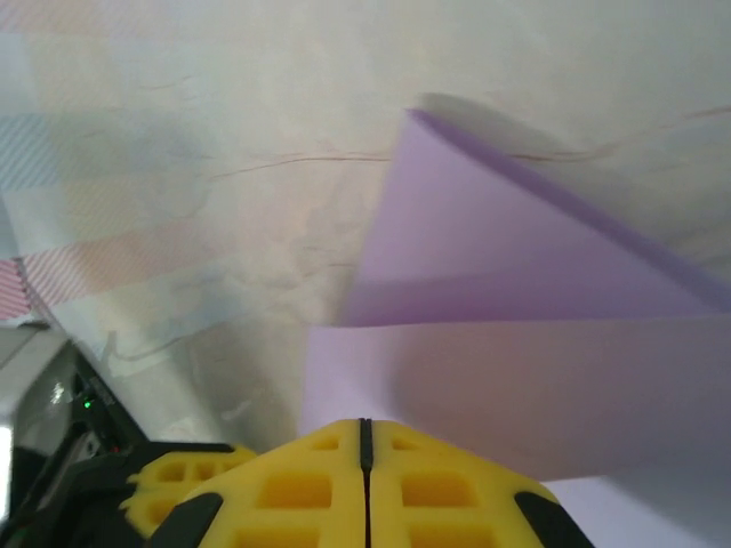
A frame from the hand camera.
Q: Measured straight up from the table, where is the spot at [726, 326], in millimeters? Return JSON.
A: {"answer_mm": 0}
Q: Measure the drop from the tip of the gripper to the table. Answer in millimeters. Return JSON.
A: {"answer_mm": 26}
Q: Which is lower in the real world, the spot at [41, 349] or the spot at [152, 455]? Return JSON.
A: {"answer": "spot at [152, 455]"}
